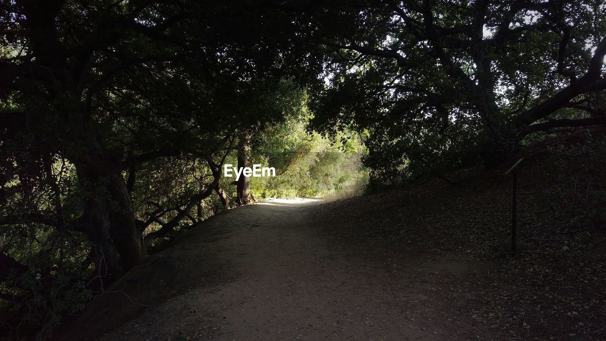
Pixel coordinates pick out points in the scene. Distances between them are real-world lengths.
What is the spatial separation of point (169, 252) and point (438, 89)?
23.9 ft

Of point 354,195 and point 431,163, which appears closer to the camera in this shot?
point 431,163

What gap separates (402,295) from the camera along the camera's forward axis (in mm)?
4828

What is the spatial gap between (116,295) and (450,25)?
445 inches

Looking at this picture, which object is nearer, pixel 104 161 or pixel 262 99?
pixel 104 161

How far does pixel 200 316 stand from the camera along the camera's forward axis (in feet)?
15.0

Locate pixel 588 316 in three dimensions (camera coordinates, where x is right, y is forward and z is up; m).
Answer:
(2.97, 3.63, -1.51)

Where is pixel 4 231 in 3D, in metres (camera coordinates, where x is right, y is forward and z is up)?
(-3.09, 3.62, -0.63)

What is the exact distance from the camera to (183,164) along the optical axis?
1347cm

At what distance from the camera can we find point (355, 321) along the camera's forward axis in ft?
13.5

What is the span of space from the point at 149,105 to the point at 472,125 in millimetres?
8648

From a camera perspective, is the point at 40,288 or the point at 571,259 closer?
the point at 40,288

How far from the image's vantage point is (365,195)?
15.3 metres

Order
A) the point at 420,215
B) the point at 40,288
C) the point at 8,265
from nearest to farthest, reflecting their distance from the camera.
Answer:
1. the point at 40,288
2. the point at 8,265
3. the point at 420,215

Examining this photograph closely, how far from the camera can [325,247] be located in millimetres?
7758

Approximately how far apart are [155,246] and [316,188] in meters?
15.1

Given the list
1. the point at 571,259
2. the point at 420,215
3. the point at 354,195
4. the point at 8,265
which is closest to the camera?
the point at 571,259

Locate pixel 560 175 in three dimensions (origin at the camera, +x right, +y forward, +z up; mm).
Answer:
(3901, 5289, -82)

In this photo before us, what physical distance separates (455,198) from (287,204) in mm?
10461

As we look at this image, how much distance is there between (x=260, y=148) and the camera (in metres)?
16.2

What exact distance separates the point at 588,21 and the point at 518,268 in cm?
663

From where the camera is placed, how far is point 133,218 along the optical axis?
790cm

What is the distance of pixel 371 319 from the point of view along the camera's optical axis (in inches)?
163
